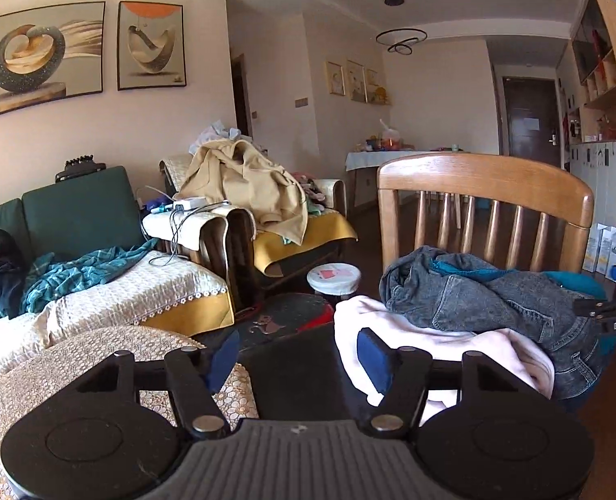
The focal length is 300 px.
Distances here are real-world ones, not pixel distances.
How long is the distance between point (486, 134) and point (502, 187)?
357.2 centimetres

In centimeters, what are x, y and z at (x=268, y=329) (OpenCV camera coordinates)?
(-15.3, 31.1, 115.7)

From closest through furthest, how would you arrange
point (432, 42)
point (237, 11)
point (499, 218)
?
point (499, 218) < point (237, 11) < point (432, 42)

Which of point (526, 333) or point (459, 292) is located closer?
point (526, 333)

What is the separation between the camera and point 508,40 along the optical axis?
2572 mm

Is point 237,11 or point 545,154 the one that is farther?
point 545,154

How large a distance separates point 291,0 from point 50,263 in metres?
2.82

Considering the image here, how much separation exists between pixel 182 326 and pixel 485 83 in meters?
4.04

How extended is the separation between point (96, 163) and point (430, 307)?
65.17 inches

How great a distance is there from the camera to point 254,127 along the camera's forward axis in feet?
10.69

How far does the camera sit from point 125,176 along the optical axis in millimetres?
1383

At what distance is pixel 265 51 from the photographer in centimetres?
280.6

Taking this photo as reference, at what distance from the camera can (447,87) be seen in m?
3.21

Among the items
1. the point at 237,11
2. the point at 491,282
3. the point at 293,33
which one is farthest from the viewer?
the point at 293,33

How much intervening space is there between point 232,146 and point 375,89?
2.77 meters

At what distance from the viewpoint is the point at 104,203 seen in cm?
128.1

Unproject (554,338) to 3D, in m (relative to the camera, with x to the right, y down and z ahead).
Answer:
(0.279, 0.096, 0.248)

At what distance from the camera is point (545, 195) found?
1.068 ft

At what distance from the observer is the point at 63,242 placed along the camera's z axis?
1104 millimetres

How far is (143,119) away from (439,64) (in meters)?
3.56

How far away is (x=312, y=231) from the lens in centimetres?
153.9

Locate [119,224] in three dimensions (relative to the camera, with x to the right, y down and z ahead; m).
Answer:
(-0.952, -0.139, 1.333)

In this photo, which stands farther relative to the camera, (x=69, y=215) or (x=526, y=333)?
(x=69, y=215)
